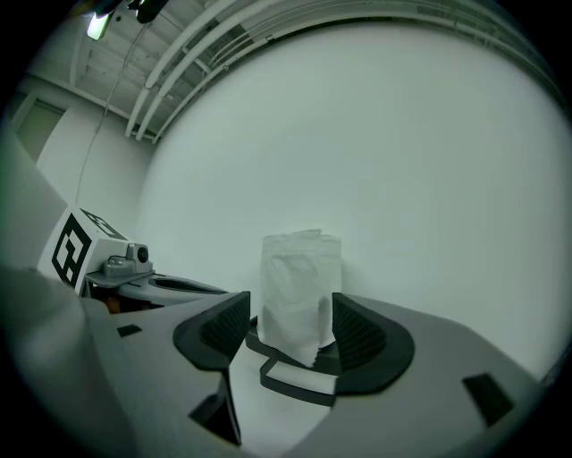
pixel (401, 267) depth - 14.3 centimeters
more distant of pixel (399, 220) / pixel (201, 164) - Pixel (201, 164)
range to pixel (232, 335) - 6.7 centimeters
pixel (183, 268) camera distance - 34.5 centimeters
